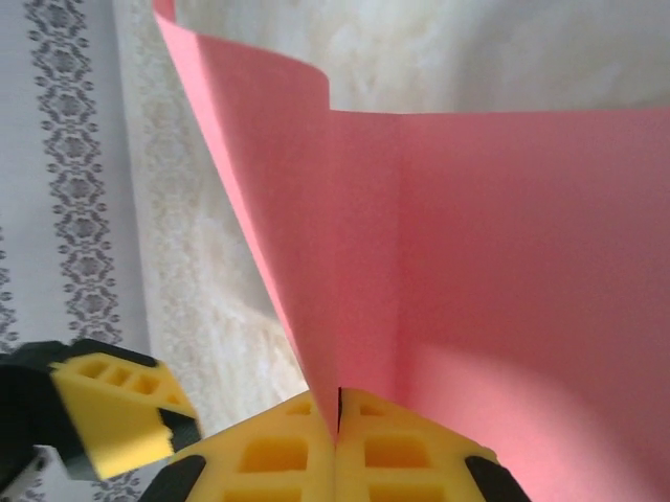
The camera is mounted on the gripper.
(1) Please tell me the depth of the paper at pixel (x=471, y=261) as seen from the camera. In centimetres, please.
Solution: 10.7cm from the camera.
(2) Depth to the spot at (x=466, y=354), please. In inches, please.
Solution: I'd estimate 4.4in.
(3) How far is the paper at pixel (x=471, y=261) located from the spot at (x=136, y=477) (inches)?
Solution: It's about 32.1in.
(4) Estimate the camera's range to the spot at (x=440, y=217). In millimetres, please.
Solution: 113mm, roughly.
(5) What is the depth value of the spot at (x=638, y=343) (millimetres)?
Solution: The spot at (x=638, y=343) sits about 79mm away.
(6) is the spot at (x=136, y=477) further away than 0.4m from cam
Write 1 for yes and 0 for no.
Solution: 1
